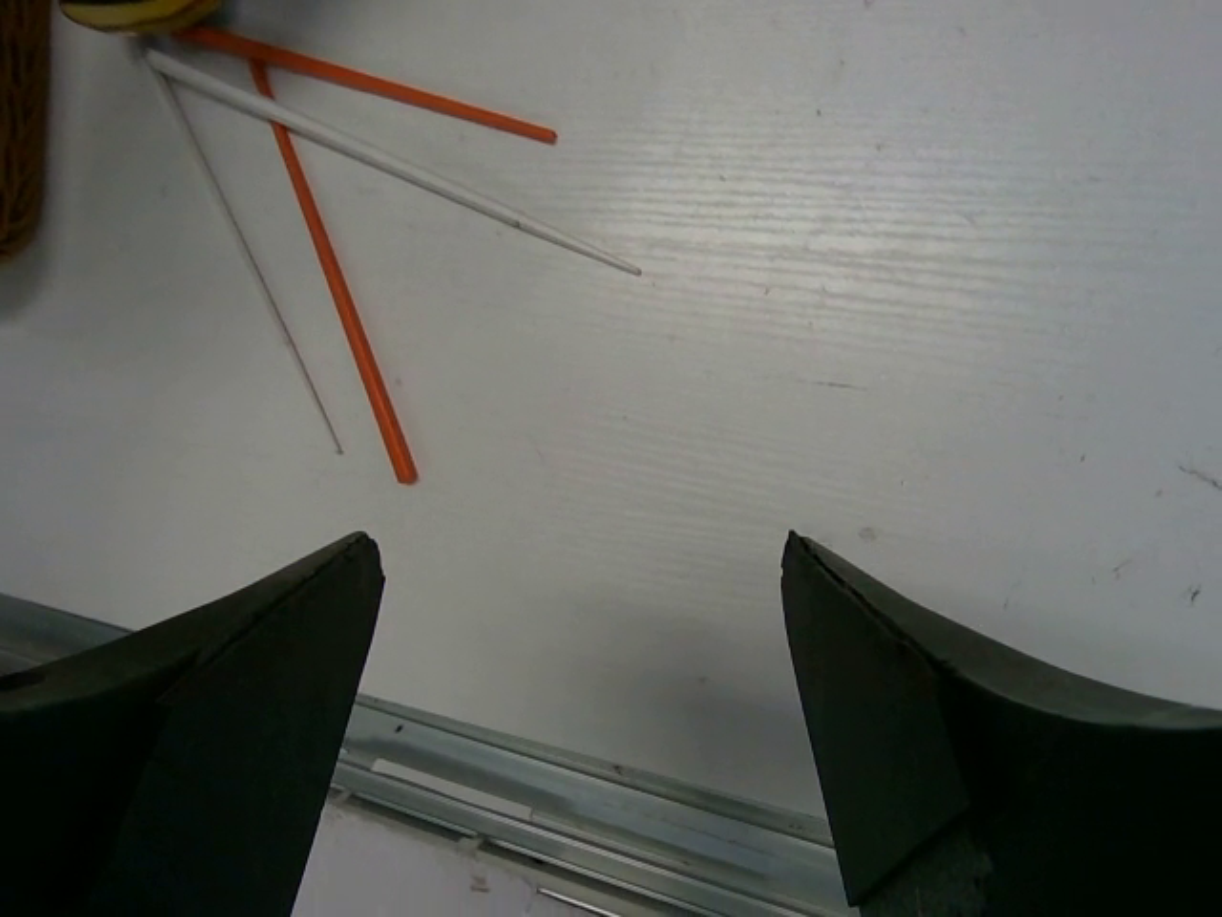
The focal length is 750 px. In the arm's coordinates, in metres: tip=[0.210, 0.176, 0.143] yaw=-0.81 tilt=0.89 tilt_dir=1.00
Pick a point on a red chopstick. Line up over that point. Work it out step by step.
Red chopstick: pixel (214, 39)
Where the gripper would land: (696, 503)
Offset right in the image ≈ -0.205 m
Offset up in the image ≈ 0.192 m
Image right, in the arm's axes = (cos(yaw), sin(yaw)) = (cos(-0.81), sin(-0.81)) = (0.689, -0.724)
Image up, in the arm's axes = (-sin(yaw), cos(yaw)) = (0.724, 0.689)
Move = offset right × image right + offset up × image up = -0.205 × (0.689, -0.724) + 0.192 × (0.724, 0.689) = (-0.002, 0.281) m
Target = tip + move = (0.210, 0.176) + (-0.002, 0.281) = (0.208, 0.457) m
Distance to move = √((-0.002)² + 0.281²) = 0.281 m
Lined up to begin with (within 0.02 m)? 0.281 ≥ 0.02, so no
